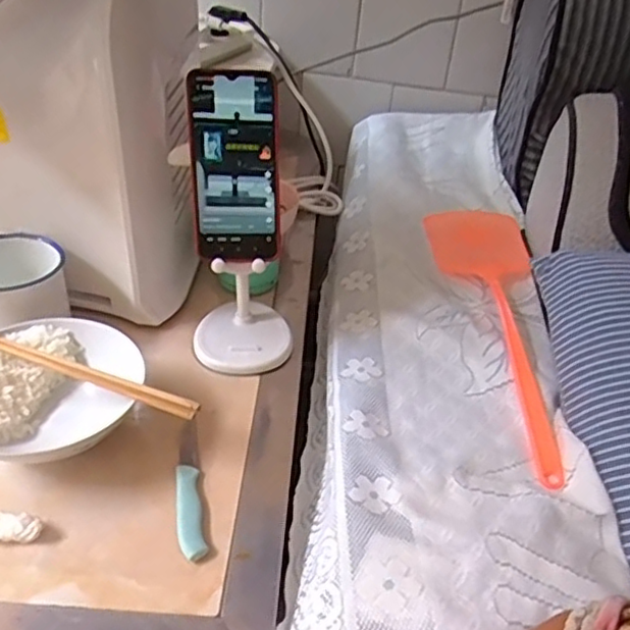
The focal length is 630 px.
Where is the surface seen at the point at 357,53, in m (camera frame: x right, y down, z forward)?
(0.067, -0.406, 0.993)

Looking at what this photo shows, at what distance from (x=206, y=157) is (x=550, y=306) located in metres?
0.379

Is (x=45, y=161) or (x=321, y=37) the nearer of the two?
(x=45, y=161)

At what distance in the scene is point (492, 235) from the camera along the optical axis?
2.698ft

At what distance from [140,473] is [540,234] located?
0.545m

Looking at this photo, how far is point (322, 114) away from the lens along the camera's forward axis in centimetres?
106.1

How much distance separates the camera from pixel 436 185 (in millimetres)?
916

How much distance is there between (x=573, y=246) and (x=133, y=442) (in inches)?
21.30

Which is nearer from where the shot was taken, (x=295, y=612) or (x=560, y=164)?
(x=295, y=612)

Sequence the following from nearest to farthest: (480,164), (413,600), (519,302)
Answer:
(413,600) < (519,302) < (480,164)

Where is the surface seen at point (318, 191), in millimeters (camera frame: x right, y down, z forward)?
(6, -177, 908)

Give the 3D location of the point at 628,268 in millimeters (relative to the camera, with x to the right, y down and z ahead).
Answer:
(338, -50, 663)

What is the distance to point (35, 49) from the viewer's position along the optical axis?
0.498m

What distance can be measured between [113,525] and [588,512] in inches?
14.54

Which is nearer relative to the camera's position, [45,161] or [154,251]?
[45,161]

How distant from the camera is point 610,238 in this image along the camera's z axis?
71.3 centimetres

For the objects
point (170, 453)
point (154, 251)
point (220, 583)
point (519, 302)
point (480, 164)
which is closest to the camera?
point (220, 583)

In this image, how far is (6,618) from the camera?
415 mm

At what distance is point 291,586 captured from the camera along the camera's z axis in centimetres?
47.1

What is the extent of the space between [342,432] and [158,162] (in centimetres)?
30.3

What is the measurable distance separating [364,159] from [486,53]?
0.248m

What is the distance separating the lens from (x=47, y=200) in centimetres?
59.7

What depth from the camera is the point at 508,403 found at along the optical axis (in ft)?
1.966
